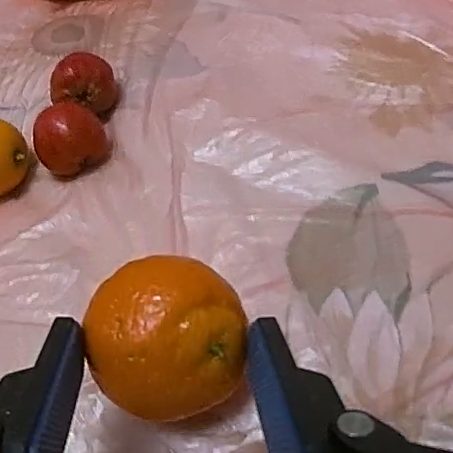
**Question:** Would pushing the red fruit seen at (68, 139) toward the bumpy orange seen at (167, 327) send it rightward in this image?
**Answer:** yes

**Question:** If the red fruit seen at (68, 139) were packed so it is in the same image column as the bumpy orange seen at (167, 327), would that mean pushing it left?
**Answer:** no

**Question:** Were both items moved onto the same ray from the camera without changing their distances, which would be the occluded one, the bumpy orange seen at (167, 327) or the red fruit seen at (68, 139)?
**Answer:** the red fruit

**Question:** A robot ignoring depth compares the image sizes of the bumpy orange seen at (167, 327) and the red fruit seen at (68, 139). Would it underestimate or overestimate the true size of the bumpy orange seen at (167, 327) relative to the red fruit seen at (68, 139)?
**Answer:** overestimate

